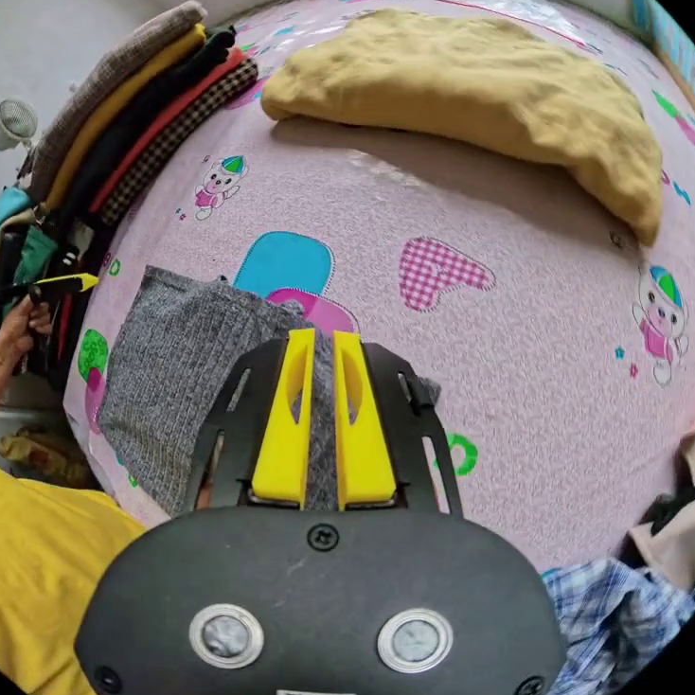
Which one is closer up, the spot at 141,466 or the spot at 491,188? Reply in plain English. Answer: I'd say the spot at 491,188.
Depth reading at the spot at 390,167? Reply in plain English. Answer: About 13.4 in from the camera.
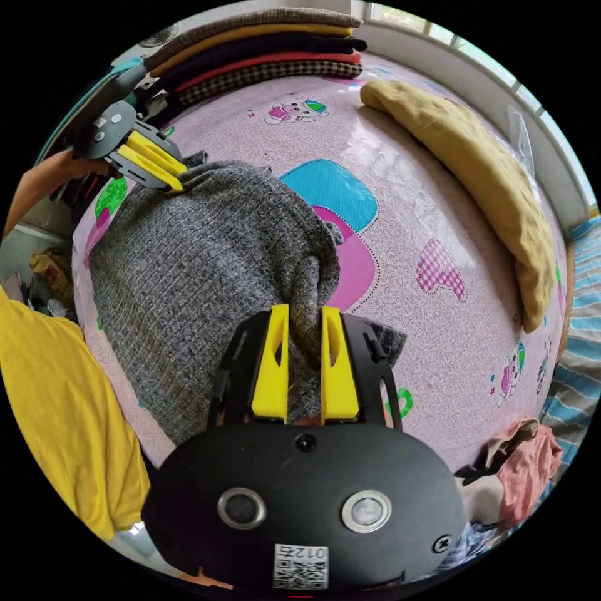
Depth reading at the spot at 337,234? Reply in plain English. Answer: About 8.3 in from the camera.
